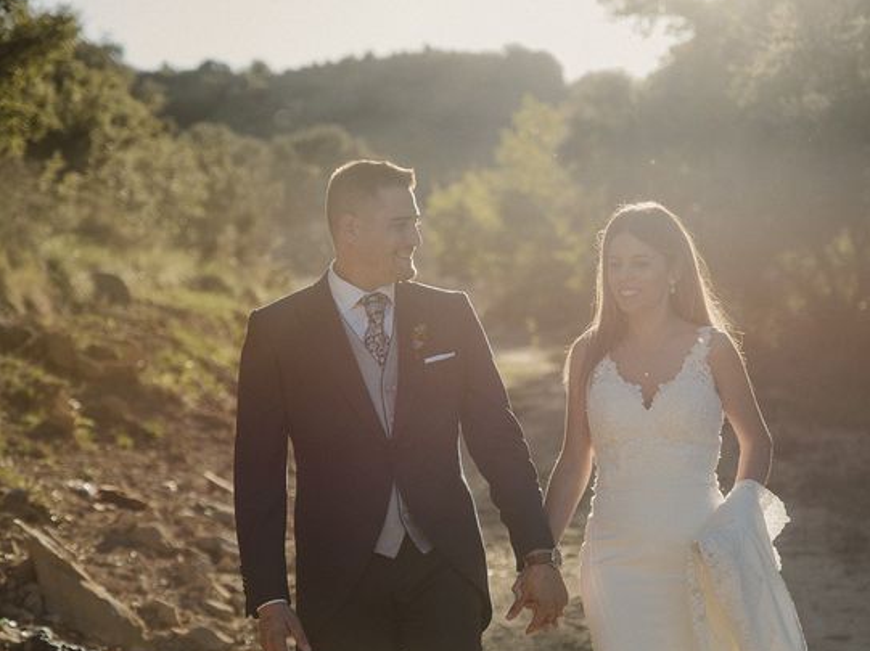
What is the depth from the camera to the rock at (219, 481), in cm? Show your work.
Opposite edges: (202, 474), (233, 490)
True size across the line of sight ≈ 38.5 cm
Apparent size = √((233 - 202)² + (490 - 474)²) = 35 px
Focal length ≈ 1270 px
Distance = focal length × true size / apparent size = 1270 × 38.5 / 35 = 1397.0 cm
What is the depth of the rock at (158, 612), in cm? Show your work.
Opposite edges: (137, 613), (178, 613)
True size across the line of sight ≈ 29.1 cm
Apparent size = 178 - 137 = 41 px
Distance = focal length × true size / apparent size = 1270 × 29.1 / 41 = 901.4 cm
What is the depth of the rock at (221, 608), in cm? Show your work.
Opposite edges: (203, 602), (235, 615)
True size across the line of sight ≈ 26.4 cm
Apparent size = √((235 - 203)² + (615 - 602)²) = 35 px
Distance = focal length × true size / apparent size = 1270 × 26.4 / 35 = 957.9 cm
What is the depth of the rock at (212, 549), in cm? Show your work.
Opposite edges: (194, 545), (234, 544)
True size across the line of sight ≈ 36.3 cm
Apparent size = √((234 - 194)² + (545 - 544)²) = 40 px
Distance = focal length × true size / apparent size = 1270 × 36.3 / 40 = 1152.5 cm
